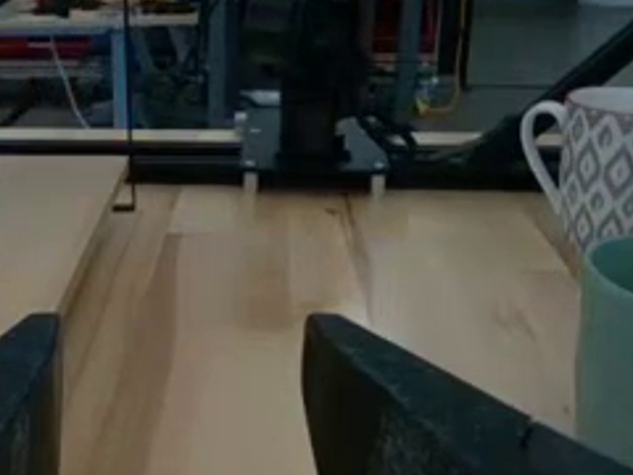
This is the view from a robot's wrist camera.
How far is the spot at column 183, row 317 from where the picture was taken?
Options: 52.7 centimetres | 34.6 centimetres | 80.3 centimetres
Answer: 52.7 centimetres
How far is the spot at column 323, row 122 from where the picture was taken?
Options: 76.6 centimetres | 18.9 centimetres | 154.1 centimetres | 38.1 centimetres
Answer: 76.6 centimetres
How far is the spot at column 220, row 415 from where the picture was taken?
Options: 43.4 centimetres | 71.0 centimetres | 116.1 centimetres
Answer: 43.4 centimetres
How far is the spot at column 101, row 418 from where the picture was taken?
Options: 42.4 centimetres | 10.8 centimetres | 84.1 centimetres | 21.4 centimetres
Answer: 42.4 centimetres
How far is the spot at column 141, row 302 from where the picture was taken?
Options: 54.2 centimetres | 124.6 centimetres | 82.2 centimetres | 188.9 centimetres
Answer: 54.2 centimetres
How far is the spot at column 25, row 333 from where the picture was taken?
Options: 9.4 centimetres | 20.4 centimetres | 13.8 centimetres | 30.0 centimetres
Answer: 9.4 centimetres
